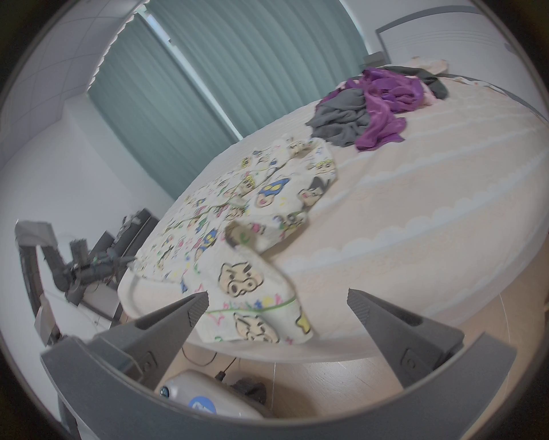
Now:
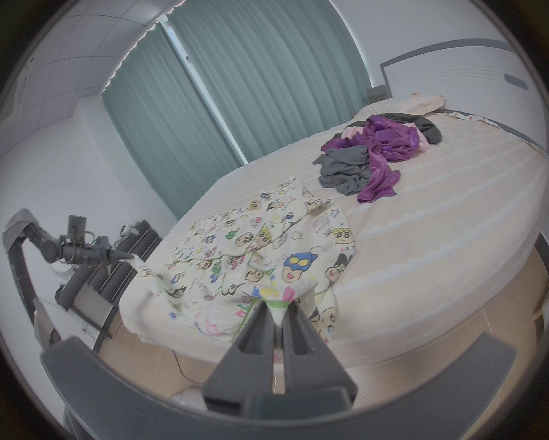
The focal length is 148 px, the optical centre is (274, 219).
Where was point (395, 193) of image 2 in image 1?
[403, 139]
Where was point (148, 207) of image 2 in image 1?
[147, 196]
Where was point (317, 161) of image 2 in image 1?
[311, 122]
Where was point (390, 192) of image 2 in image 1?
[396, 138]
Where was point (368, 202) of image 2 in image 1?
[370, 150]
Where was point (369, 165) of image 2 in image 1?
[367, 109]
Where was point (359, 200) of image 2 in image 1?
[359, 147]
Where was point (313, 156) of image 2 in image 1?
[307, 119]
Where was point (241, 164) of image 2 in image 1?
[235, 141]
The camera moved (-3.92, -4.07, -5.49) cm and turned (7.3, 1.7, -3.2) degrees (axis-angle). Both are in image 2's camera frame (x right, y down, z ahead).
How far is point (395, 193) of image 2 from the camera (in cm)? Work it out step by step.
In image 1: (403, 139)
Lens distortion: too large to triangulate
Depth ≈ 24.2 cm
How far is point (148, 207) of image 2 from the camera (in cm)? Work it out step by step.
In image 1: (147, 196)
Lens distortion: too large to triangulate
Depth ≈ 180.0 cm
